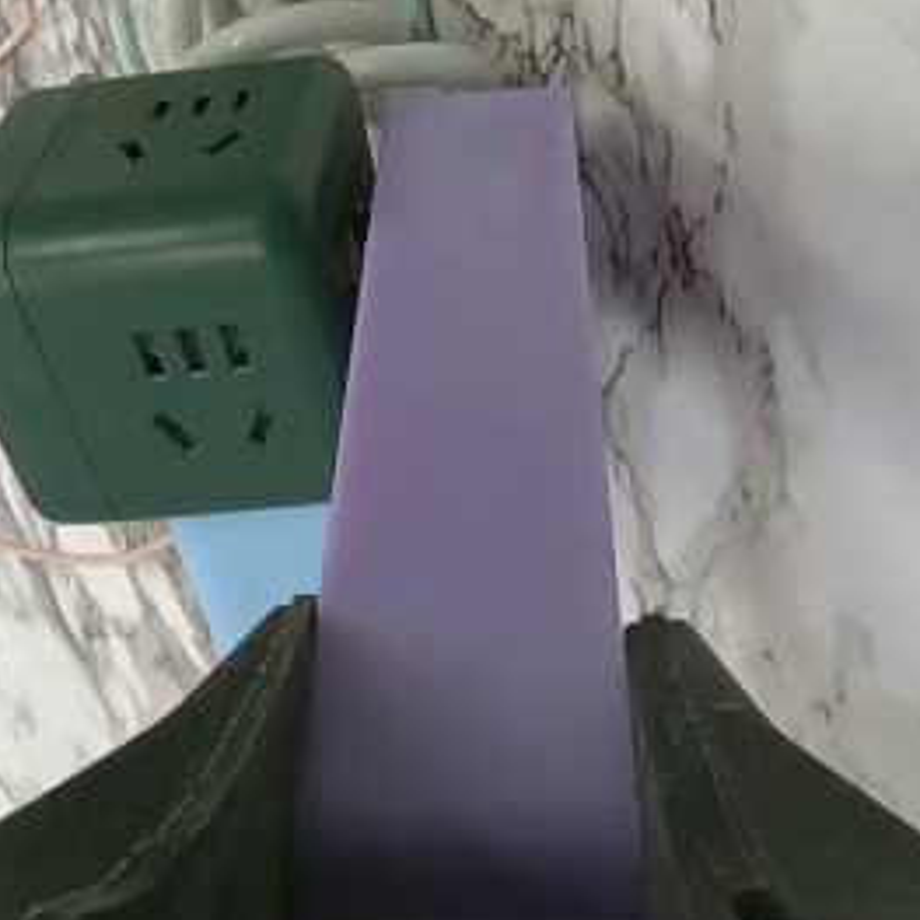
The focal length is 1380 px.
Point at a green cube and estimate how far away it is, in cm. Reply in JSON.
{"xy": [152, 327], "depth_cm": 19.5}
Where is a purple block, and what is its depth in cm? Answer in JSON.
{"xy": [466, 645], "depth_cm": 13.4}
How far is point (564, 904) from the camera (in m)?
0.117
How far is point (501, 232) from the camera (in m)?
0.190
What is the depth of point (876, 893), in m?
0.076
